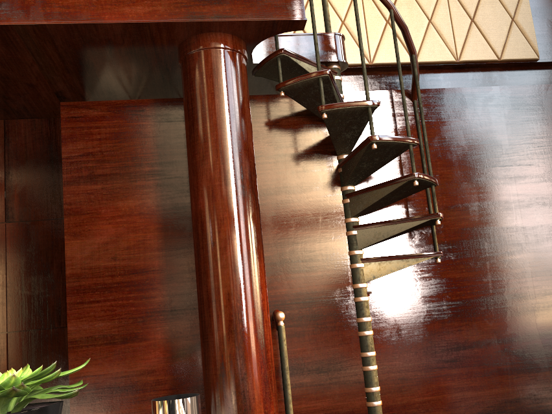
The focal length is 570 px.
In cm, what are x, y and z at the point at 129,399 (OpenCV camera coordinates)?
(-67, 88, 261)

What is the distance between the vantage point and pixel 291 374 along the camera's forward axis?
273 cm

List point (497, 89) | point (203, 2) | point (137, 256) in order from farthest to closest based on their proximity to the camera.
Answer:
point (497, 89)
point (137, 256)
point (203, 2)

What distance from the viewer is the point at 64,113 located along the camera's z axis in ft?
9.38

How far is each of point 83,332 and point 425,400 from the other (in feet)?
5.47

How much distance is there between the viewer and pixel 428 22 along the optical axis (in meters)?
3.89

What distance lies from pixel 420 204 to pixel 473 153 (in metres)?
0.42

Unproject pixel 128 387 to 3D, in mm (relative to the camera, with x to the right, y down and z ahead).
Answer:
(-675, 828, 2625)

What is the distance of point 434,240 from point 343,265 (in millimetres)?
502

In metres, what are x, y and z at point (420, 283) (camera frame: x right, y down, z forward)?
(0.74, 0.39, 2.90)

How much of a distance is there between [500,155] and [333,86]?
1052mm

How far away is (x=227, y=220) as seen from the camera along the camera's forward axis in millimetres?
2456

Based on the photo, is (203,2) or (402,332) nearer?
(203,2)

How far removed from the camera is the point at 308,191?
293 cm

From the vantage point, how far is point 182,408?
110 centimetres

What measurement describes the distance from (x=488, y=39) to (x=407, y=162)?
4.80 ft

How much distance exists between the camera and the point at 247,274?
2429mm

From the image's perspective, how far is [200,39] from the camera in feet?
8.58

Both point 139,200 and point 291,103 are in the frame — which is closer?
point 139,200

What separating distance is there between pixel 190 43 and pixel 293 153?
75 centimetres

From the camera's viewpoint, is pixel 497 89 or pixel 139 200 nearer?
pixel 139 200

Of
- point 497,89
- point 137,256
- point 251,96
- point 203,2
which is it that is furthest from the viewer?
point 497,89

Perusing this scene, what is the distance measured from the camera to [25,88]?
300cm
